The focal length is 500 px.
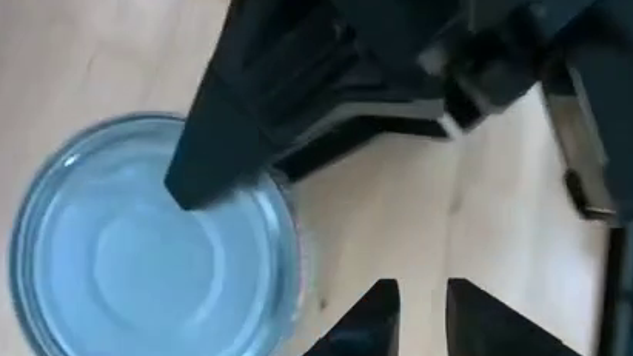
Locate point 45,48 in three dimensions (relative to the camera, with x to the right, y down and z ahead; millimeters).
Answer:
(-99, -47, 195)

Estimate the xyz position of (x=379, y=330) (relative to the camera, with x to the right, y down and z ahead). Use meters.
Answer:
(0.010, 0.024, 0.075)

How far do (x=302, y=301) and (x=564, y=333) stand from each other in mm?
131

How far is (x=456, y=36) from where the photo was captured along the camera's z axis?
100mm

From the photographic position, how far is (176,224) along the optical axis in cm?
15.0

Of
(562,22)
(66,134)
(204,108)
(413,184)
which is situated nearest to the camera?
(562,22)

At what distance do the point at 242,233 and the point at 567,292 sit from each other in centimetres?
17.2

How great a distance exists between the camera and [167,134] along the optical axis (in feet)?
0.505

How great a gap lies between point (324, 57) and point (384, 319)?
0.212ft

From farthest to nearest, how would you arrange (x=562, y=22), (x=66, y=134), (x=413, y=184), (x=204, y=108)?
1. (x=413, y=184)
2. (x=66, y=134)
3. (x=204, y=108)
4. (x=562, y=22)

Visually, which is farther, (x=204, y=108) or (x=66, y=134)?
(x=66, y=134)

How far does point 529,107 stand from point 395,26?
6.89 inches

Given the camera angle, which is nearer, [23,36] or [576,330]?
[23,36]

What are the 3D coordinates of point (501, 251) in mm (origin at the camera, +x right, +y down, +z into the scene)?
(87, 35, 226)

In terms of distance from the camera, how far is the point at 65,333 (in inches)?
5.66

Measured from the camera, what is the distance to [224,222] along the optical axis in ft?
0.491

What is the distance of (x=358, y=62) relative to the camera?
4.43 inches

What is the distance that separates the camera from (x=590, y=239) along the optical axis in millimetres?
241

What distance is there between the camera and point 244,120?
0.127 meters

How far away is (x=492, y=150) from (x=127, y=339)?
176mm

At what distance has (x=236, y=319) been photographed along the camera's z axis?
5.76 inches

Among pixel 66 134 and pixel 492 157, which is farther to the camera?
pixel 492 157

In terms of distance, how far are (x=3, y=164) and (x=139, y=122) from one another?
64mm
